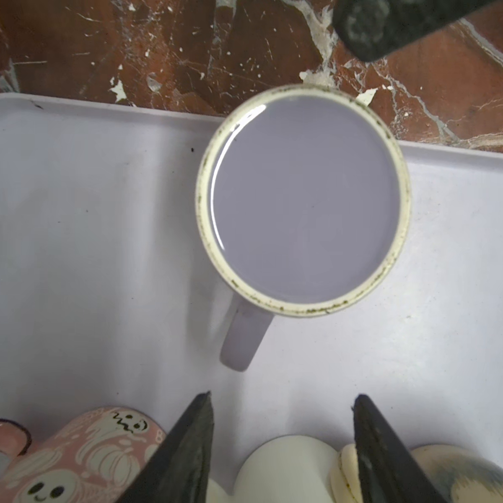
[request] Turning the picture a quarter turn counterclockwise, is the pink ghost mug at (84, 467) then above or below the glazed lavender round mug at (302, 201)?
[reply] below
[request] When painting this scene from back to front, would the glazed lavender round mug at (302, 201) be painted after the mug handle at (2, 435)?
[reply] yes
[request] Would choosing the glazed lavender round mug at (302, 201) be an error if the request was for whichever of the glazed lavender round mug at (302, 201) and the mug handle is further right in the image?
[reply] no
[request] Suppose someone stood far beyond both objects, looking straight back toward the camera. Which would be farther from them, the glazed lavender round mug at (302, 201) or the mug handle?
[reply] the glazed lavender round mug
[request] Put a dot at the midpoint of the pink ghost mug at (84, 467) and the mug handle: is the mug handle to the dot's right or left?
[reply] left
